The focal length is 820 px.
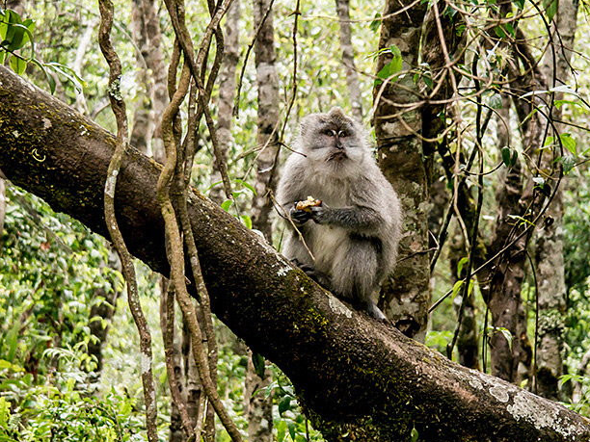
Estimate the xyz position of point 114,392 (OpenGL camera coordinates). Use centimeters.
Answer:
(-148, -141, -680)

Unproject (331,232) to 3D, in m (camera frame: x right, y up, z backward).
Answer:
(0.23, -0.07, -5.10)

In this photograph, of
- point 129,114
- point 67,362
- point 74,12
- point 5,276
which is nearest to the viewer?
point 67,362

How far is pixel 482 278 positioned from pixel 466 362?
2.73 feet

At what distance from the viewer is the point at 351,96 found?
369 inches

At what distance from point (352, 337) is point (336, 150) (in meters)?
2.14

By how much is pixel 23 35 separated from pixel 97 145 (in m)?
1.03

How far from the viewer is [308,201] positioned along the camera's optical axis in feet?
15.0

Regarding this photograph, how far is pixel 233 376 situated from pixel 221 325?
7.31 ft

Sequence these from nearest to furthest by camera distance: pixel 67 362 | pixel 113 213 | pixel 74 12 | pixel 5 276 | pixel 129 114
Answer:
pixel 113 213 < pixel 67 362 < pixel 5 276 < pixel 74 12 < pixel 129 114

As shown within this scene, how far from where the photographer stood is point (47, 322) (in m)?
10.5

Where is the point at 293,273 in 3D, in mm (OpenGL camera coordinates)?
(-5, -201, -3122)

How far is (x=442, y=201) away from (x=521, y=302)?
2195 millimetres

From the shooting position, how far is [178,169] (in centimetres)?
269

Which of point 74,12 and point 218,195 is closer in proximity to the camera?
point 218,195

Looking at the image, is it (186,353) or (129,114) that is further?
(129,114)

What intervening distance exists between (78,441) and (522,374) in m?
3.55

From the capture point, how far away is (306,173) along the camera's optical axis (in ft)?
17.4

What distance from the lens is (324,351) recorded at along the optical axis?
3153mm

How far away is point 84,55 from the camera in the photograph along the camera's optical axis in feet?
47.6

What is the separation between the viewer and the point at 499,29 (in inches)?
144

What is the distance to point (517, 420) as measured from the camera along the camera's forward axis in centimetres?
327

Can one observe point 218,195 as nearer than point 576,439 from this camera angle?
No
